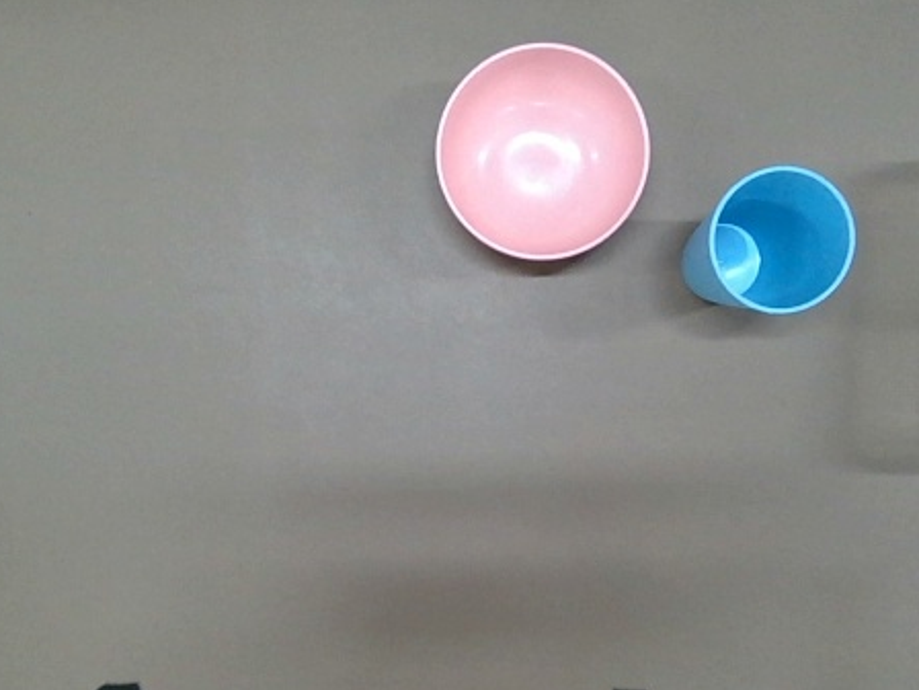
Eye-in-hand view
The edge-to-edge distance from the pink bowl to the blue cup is 0.038 metres.
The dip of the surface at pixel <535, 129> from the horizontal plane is 16 deg.
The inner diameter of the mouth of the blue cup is 0.077 metres.
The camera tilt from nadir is 2 deg.
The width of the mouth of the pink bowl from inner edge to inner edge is 0.124 metres.
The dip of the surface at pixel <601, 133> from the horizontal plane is 45 deg.
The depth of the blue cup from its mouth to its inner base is 0.102 metres.
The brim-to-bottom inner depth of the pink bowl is 0.039 metres.
